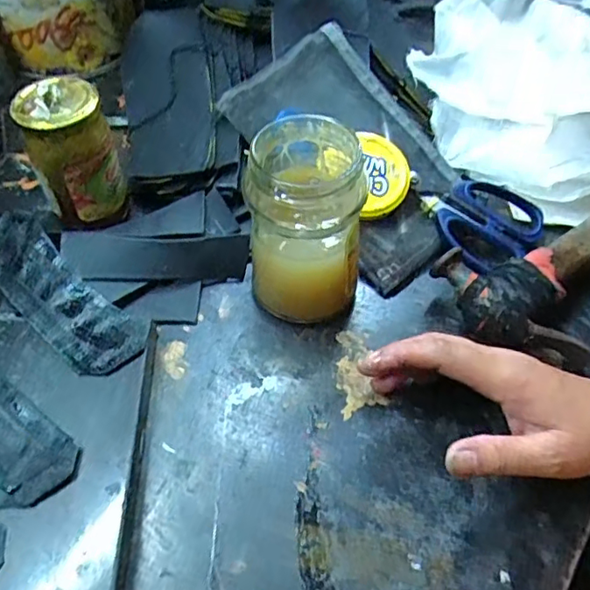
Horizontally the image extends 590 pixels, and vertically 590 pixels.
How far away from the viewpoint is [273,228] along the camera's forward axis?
1.160ft

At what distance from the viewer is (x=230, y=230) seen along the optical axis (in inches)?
17.56

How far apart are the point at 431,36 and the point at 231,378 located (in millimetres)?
419

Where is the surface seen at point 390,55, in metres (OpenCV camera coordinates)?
(0.088, -0.219, 0.530)

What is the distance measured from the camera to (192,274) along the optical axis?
0.438 meters

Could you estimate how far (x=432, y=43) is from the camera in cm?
60.1

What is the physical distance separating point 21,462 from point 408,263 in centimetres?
29.6

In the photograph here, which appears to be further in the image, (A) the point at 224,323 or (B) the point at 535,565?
(A) the point at 224,323

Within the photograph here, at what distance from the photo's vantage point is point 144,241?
42.8 centimetres

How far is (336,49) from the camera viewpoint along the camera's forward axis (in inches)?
19.49

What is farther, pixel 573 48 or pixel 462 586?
pixel 573 48

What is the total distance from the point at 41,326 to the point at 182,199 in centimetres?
14.3

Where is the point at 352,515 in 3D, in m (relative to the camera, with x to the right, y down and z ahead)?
(0.034, 0.131, 0.346)

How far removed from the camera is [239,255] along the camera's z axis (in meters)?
0.438

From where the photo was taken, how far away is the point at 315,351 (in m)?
0.411

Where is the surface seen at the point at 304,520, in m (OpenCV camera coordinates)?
(0.005, 0.133, 0.343)

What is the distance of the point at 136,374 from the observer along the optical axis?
1.239ft

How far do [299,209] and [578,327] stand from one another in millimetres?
231

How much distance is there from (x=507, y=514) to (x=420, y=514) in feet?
0.168

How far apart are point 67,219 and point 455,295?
0.297m

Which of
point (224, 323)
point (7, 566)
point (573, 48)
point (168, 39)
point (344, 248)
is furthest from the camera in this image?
point (573, 48)

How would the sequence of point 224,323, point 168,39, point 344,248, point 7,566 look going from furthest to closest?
point 168,39, point 224,323, point 344,248, point 7,566

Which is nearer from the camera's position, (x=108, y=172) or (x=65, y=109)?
(x=65, y=109)
